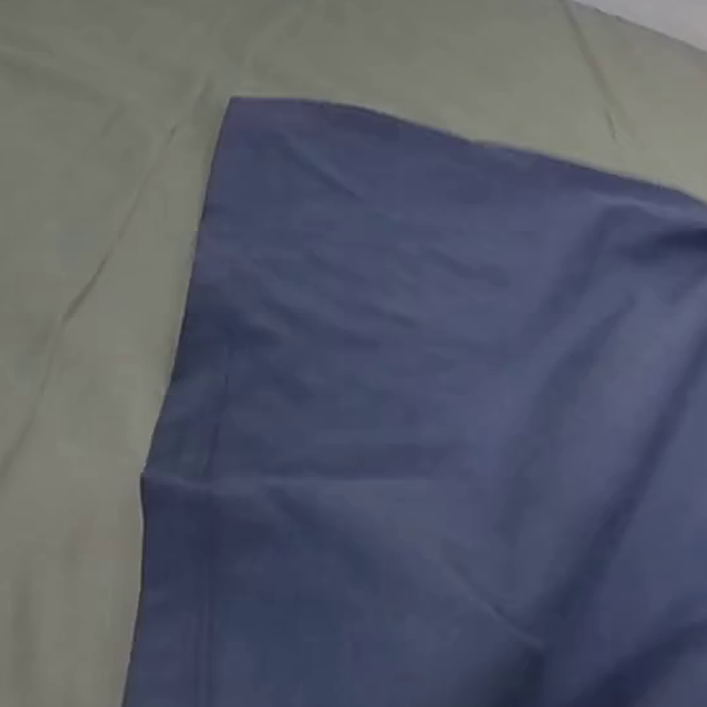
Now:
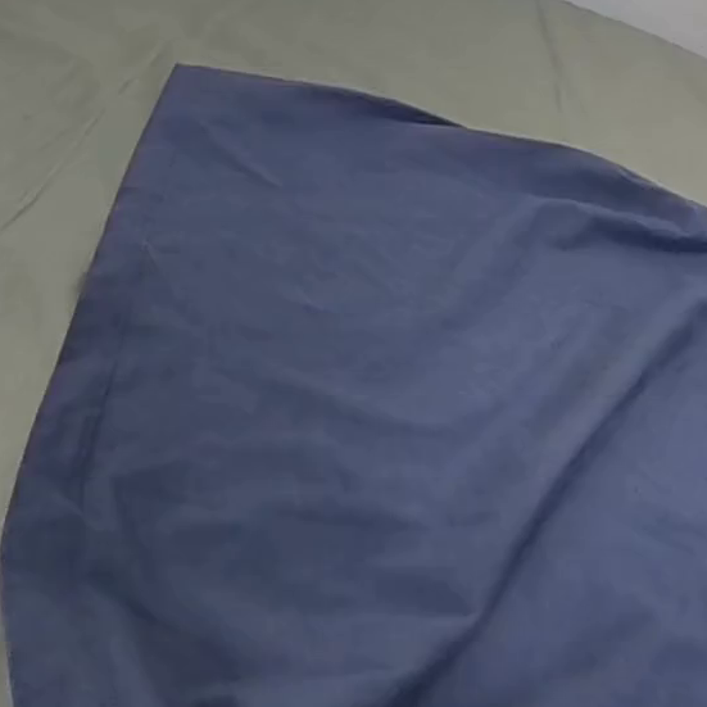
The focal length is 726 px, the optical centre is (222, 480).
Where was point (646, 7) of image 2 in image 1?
[670, 12]
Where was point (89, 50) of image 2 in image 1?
[126, 88]
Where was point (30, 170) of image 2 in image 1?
[84, 241]
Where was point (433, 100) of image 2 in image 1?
[493, 138]
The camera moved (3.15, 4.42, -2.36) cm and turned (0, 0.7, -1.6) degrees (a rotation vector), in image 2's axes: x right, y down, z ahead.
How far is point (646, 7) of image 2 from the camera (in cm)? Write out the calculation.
Match in image 1: (670, 12)
Lens distortion: too large to triangulate
Depth: about 83.9 cm
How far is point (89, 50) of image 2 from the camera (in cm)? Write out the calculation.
Match in image 1: (126, 88)
Lens distortion: too large to triangulate
Depth: about 41.7 cm
